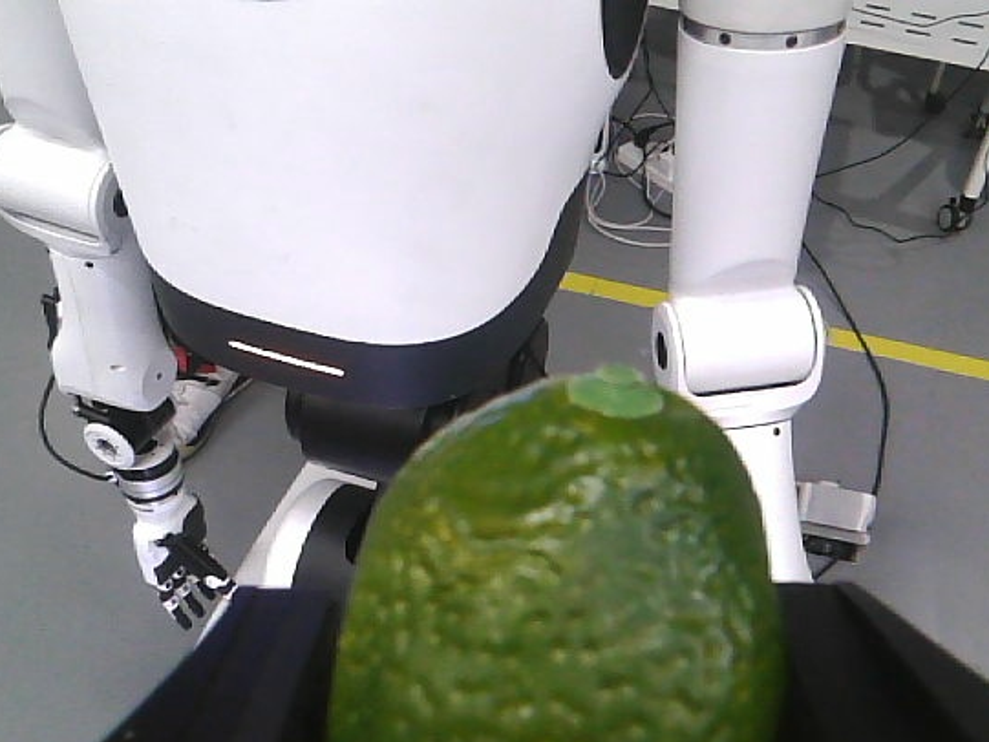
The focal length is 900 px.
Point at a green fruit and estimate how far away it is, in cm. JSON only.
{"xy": [558, 677], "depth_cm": 8.6}
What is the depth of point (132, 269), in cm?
73.3
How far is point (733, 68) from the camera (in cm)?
45.1
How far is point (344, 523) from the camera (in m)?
0.948
